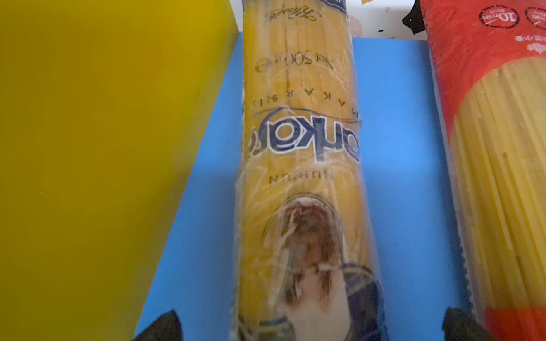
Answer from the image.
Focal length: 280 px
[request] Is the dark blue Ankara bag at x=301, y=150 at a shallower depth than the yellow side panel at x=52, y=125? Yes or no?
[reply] No
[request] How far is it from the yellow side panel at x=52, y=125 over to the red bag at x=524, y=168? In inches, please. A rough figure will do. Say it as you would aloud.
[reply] Seven inches
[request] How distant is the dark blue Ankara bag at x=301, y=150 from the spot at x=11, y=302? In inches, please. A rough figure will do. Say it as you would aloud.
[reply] Four inches
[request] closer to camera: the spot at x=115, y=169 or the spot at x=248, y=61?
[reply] The spot at x=115, y=169
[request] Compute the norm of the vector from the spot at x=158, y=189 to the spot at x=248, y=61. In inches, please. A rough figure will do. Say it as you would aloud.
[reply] Three inches
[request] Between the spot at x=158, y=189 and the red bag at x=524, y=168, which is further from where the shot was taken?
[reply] The spot at x=158, y=189
